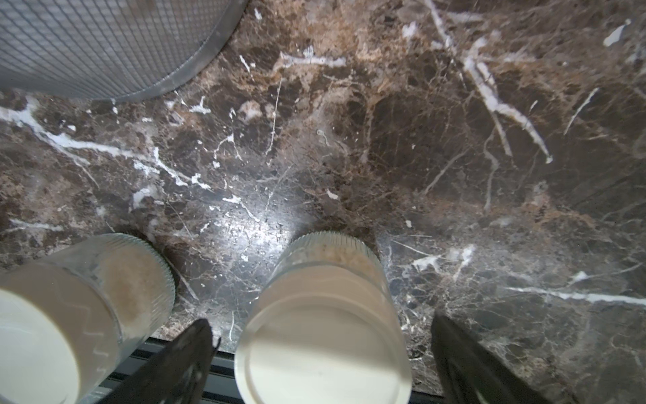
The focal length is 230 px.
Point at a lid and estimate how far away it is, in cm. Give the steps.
Position in the image: (317, 355)
Endpoints: (236, 352), (396, 352)
Apparent span = 396 − 236 = 160 px
Physical span ≈ 6.9 cm
Depth = focal length × physical span ÷ apparent span = 230 × 6.9 ÷ 160 = 9.9 cm
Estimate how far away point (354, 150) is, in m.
0.152
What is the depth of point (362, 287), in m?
0.103
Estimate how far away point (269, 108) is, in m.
0.151
